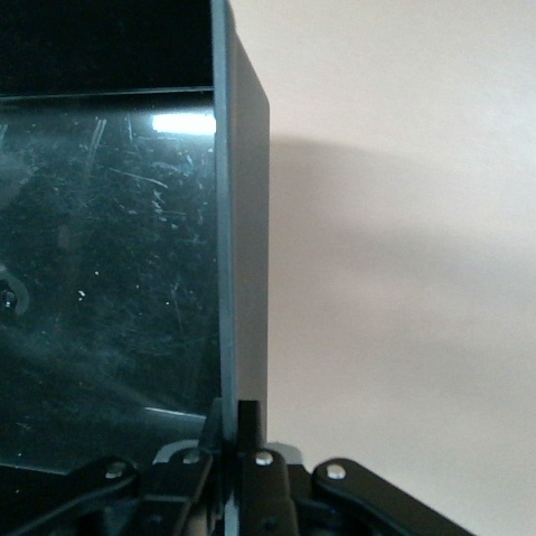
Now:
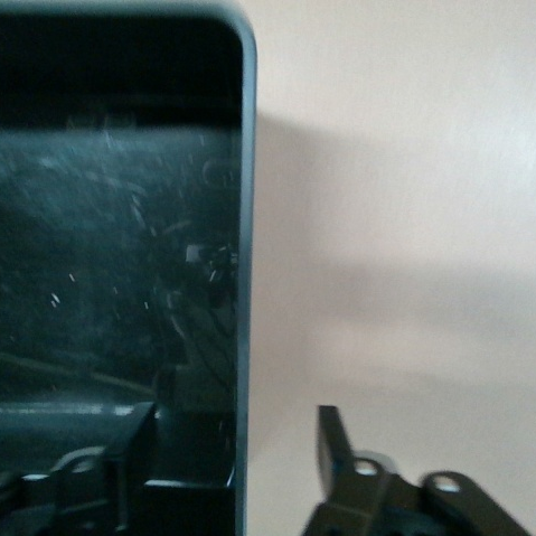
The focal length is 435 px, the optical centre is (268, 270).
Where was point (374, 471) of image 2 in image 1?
on the gripper
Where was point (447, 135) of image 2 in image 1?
[497, 198]
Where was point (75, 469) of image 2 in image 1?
on the gripper
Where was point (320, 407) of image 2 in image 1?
on the gripper
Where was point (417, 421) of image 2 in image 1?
[455, 389]
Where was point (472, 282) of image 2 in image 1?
[504, 297]
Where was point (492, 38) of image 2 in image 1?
out of view
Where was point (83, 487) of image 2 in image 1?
on the gripper
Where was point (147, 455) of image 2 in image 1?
on the gripper
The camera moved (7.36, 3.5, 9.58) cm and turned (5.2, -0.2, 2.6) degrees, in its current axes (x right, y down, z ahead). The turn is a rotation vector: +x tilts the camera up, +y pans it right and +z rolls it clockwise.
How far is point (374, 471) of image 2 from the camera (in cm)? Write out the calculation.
Match in image 1: it moves with the camera, so can't triangulate
Depth by eye: about 11.2 cm
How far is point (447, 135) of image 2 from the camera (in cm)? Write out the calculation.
Match in image 1: (497, 198)
Lens distortion: small
With the camera's turn undone = (497, 198) rotated by (-5.2, 0.2, -2.6) degrees = (494, 228)
Disparity in y = 228 - 135 = 93 px
Pixels from centre = 228 - 270 = -42 px
Depth = (focal length * move down - pixels from centre * move ahead) / disparity = (435 * 3.5 - (-42) * 9.58) / 93 = (1522.5 - (-402.36)) / 93 = 1924.86 / 93 = 20.7 cm
